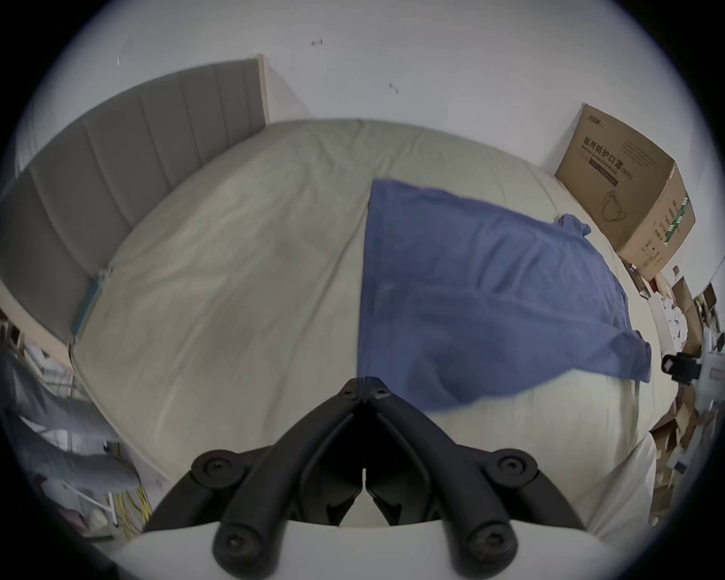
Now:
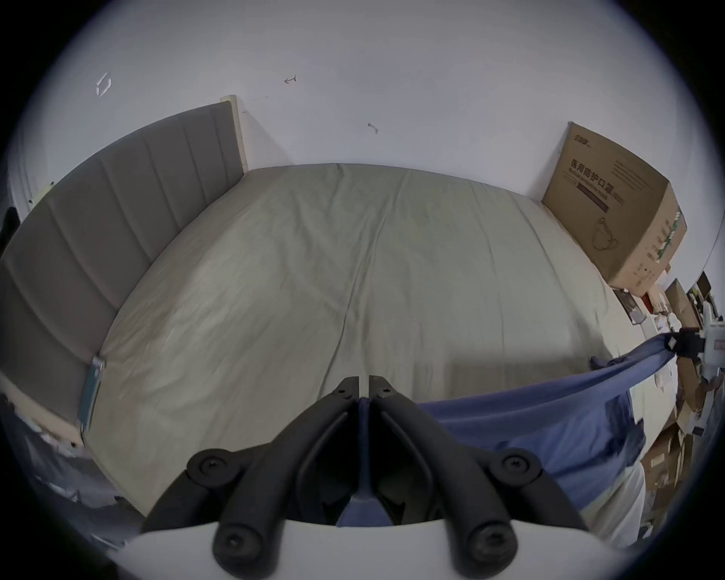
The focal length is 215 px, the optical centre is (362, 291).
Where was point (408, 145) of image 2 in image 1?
[427, 107]
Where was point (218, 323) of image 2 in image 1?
[238, 216]
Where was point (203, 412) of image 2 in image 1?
[206, 288]
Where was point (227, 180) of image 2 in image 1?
[250, 127]
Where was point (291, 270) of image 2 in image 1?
[315, 180]
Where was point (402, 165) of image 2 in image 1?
[420, 125]
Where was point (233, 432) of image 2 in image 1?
[235, 304]
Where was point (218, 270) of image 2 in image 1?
[241, 183]
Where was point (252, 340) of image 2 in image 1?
[271, 225]
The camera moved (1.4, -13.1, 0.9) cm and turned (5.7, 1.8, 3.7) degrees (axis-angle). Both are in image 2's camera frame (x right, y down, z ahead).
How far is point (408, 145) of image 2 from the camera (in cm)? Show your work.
Match in image 1: (427, 107)
Lens distortion: too large to triangulate
Depth ≈ 75.1 cm
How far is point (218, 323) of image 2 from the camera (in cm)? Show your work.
Match in image 1: (238, 216)
Lens distortion: too large to triangulate
Depth ≈ 29.8 cm
